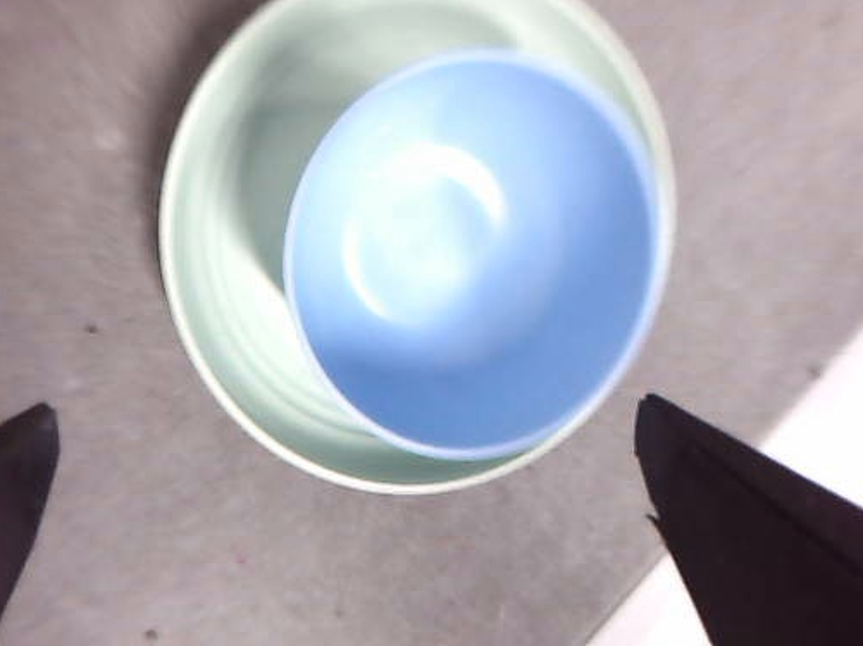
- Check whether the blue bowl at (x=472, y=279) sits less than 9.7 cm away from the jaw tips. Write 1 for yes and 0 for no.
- 0
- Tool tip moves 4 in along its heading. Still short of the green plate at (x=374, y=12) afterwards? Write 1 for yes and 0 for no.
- 1
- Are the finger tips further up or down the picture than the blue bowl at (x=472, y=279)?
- down
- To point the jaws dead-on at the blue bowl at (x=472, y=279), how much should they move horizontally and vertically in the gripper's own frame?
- right: 4.9 cm, down: 5.9 cm
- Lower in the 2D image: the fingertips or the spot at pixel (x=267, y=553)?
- the spot at pixel (x=267, y=553)
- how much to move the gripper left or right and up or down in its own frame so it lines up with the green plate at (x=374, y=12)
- right: 0.8 cm, up: 4.6 cm
